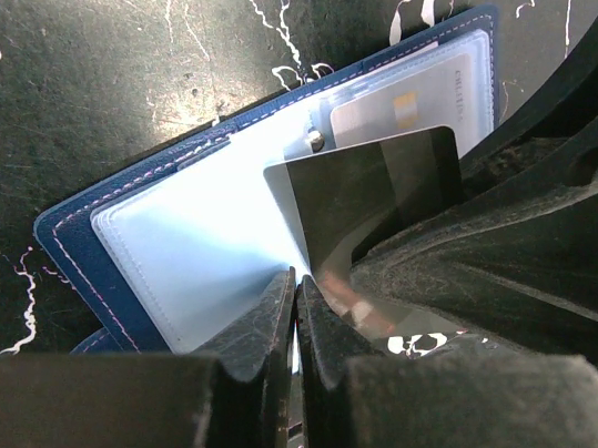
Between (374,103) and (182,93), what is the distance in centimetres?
6.0

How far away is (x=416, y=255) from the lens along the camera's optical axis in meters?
0.123

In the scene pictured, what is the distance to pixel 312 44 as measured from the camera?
127mm

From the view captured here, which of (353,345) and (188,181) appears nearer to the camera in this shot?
(353,345)

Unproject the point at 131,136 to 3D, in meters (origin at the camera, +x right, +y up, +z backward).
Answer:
(-0.043, 0.022, -0.112)

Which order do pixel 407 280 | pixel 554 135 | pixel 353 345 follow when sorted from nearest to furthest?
pixel 353 345 → pixel 554 135 → pixel 407 280

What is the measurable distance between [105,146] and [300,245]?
6.6cm

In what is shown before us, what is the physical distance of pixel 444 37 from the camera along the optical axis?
14.5 cm

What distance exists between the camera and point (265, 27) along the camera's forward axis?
0.119 meters

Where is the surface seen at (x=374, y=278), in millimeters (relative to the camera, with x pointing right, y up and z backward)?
(23, -17, -134)

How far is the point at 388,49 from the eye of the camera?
0.454 feet

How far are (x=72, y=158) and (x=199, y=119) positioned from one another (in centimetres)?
3.3

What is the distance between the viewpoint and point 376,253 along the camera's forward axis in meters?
0.133

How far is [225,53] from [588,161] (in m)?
0.089

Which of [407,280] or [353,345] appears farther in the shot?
[407,280]

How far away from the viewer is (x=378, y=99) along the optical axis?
0.138 metres

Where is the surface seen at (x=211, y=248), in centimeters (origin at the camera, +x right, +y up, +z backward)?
(-2.6, -0.7, -12.9)

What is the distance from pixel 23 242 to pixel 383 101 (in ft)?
0.361

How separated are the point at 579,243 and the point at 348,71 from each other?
0.079 metres

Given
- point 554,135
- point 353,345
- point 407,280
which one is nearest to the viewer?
point 353,345

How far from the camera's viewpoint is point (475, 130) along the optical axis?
15.9 cm

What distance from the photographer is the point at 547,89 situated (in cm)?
11.1
